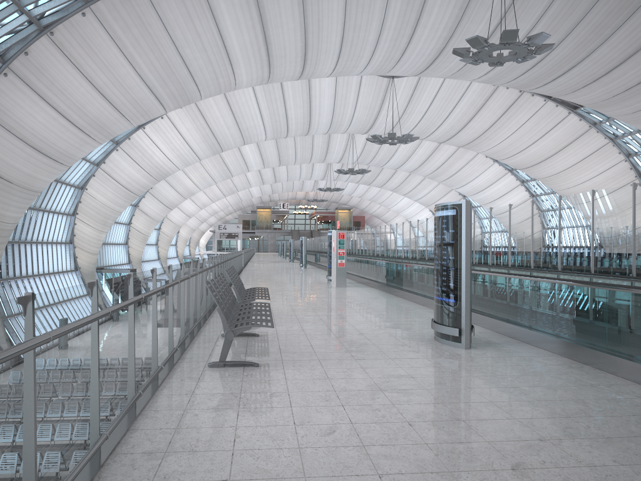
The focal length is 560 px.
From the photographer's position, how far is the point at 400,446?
3579 mm

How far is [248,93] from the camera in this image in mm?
42210

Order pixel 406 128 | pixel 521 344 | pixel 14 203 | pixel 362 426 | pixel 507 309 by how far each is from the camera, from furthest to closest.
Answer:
pixel 406 128 > pixel 14 203 > pixel 507 309 > pixel 521 344 > pixel 362 426

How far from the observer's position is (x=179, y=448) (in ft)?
11.5

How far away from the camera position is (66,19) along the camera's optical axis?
22.9m

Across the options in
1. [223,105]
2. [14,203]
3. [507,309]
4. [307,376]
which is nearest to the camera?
[307,376]

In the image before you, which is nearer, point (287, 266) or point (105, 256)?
point (287, 266)

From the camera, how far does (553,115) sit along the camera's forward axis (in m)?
45.1

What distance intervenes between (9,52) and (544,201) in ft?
74.3

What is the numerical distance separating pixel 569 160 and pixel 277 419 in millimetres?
50365

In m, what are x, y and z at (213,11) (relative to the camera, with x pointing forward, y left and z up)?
(25.04, 4.84, 10.32)

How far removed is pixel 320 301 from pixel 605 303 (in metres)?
7.74

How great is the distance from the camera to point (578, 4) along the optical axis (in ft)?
87.6

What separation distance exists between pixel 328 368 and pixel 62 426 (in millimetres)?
3304

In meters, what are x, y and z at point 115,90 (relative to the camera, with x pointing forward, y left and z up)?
(27.04, 9.99, 7.30)

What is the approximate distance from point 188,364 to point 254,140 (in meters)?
45.0

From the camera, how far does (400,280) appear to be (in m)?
14.6

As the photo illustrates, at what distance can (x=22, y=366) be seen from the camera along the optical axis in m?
2.40

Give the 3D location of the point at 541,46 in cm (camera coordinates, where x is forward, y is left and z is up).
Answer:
(2223, -884, 778)

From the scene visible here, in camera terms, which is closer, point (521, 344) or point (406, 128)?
point (521, 344)

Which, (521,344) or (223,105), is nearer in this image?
(521,344)

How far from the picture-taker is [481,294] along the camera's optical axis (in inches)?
365

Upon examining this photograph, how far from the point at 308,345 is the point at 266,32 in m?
22.9
